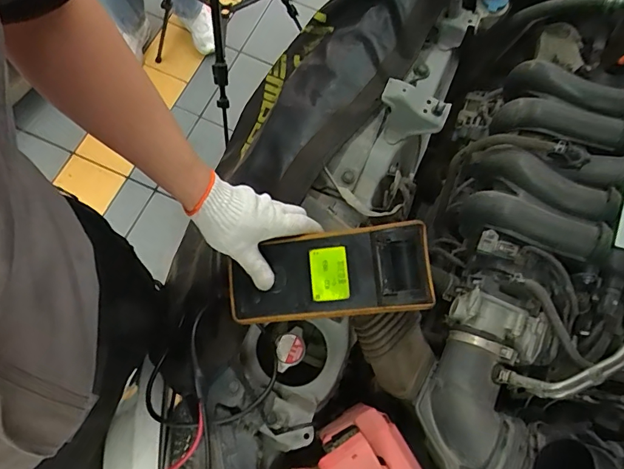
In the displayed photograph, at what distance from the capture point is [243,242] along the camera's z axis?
0.503 metres

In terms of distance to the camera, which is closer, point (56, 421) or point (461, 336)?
point (56, 421)

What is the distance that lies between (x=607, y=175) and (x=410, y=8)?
0.419 m

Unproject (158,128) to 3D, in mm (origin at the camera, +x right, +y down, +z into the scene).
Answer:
(-154, -106, 443)

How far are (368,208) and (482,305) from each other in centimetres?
20.5

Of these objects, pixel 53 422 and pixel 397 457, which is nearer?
pixel 53 422

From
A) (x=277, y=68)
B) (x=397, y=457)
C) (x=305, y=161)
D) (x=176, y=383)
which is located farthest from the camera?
(x=277, y=68)

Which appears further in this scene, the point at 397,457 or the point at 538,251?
the point at 538,251

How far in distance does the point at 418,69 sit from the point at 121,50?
49.2 centimetres

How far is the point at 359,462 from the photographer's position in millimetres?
473

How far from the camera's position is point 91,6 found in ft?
1.220

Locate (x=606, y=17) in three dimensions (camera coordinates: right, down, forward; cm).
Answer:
(53.4, -39.3, 80.7)

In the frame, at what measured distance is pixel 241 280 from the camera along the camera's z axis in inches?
21.57

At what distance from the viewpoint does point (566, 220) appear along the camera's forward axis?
0.560 metres

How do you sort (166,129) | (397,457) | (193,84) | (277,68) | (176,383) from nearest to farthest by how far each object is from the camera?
(166,129) < (397,457) < (176,383) < (277,68) < (193,84)

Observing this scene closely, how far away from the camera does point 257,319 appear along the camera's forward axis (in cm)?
54.3

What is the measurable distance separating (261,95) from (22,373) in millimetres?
721

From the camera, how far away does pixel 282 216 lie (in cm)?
53.8

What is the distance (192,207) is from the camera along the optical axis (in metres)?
0.484

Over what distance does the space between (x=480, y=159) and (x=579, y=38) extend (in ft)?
1.451

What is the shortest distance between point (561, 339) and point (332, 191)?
1.151ft

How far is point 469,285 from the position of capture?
0.567 meters

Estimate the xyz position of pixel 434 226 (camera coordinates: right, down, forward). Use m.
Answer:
(0.220, -0.014, 0.794)
